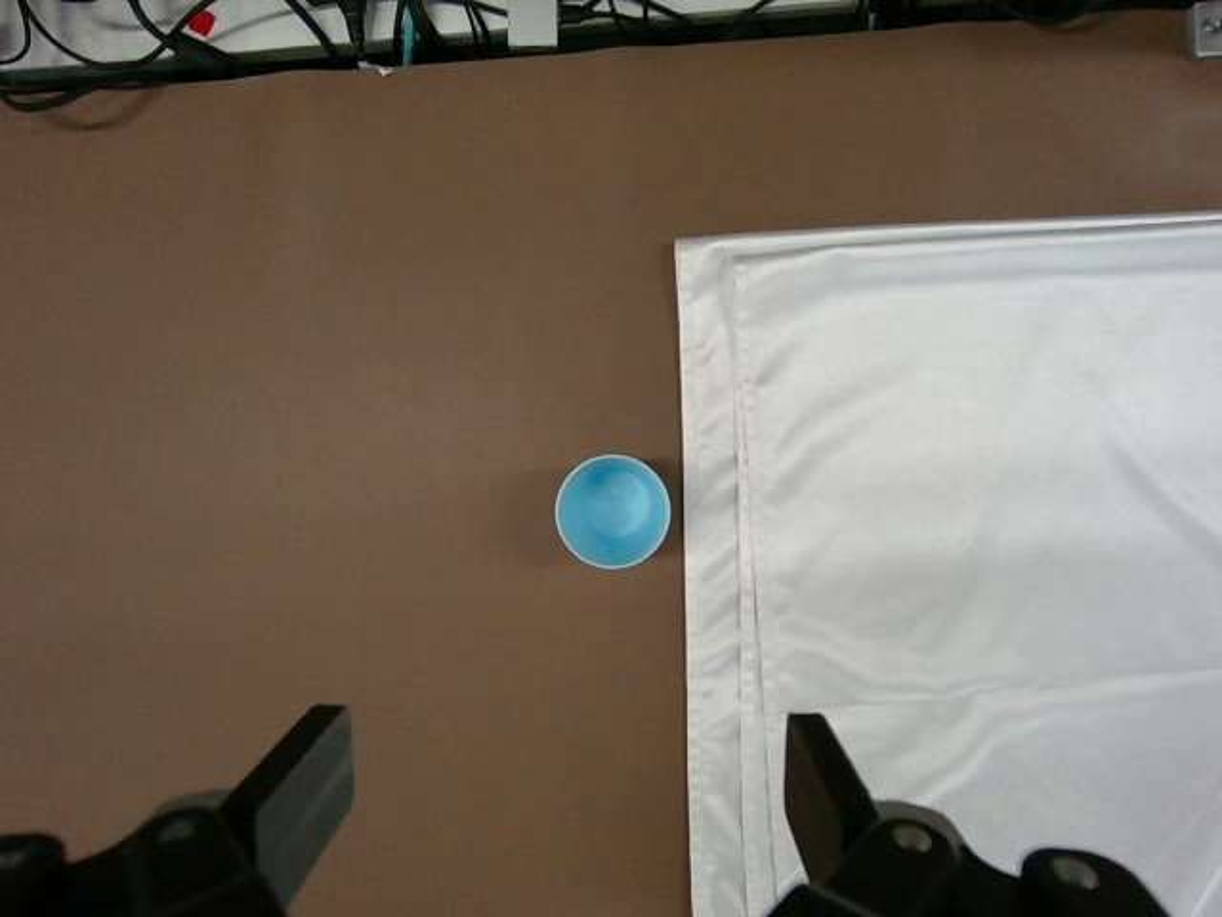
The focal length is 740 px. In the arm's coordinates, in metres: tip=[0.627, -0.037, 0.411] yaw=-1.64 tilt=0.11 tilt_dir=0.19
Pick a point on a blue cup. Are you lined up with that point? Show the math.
Blue cup: pixel (613, 501)
Spot straight below the gripper: (616, 566)
Error right in the picture ≈ -0.004 m
Error up in the picture ≈ 0.041 m
Picture right, in the arm's axes = (cos(yaw), sin(yaw)) = (cos(-1.64), sin(-1.64)) = (-0.069, -0.998)
Picture up, in the arm's axes = (-sin(yaw), cos(yaw)) = (0.998, -0.069)
Move = error right × picture right + error up × picture up = -0.004 × (-0.069, -0.998) + 0.041 × (0.998, -0.069) = (0.041, 0.001) m
New position = tip + move = (0.627, -0.037) + (0.041, 0.001) = (0.668, -0.036) m
Distance to move = √(0.041² + 0.001²) = 0.041 m
Lined up (within 0.02 m)? 0.041 ≥ 0.02, so no
